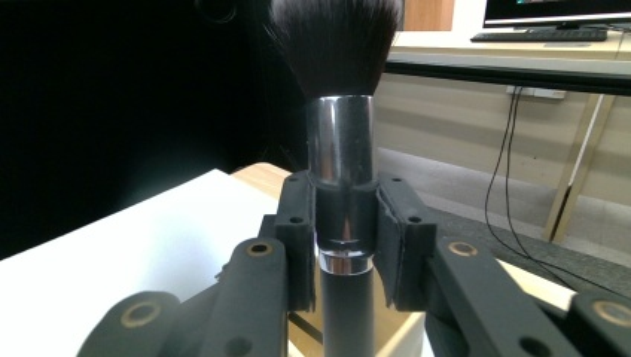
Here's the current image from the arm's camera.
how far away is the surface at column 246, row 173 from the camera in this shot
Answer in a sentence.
Measured from the camera, the surface at column 246, row 173 is 62.6cm away.
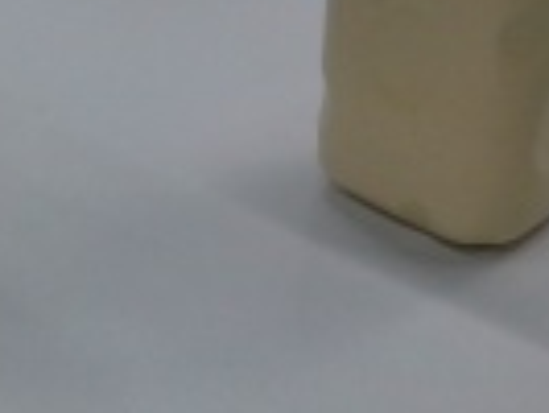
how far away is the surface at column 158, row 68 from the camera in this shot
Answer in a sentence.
Measured from the camera, the surface at column 158, row 68 is 42.1cm away.
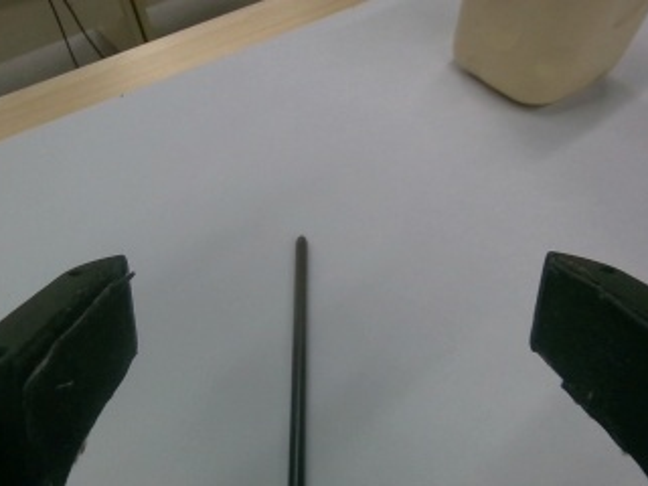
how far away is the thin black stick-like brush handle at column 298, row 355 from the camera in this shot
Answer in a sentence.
Measured from the camera, the thin black stick-like brush handle at column 298, row 355 is 18.3cm away.
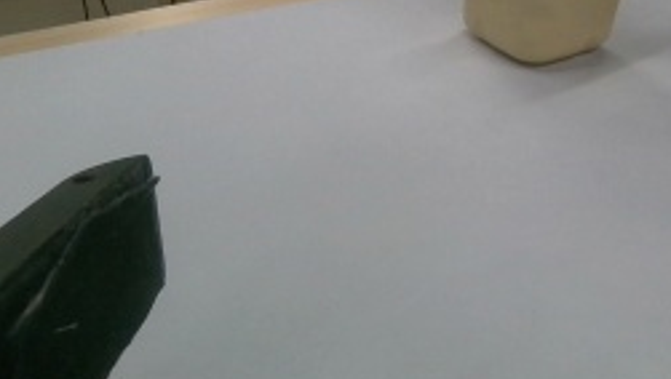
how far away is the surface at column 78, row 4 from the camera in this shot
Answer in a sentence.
Measured from the camera, the surface at column 78, row 4 is 137.3cm away.
